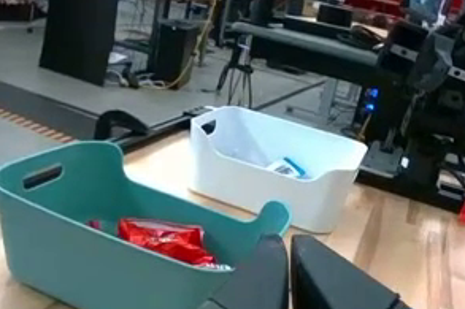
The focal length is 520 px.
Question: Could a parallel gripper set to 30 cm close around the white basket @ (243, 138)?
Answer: Yes.

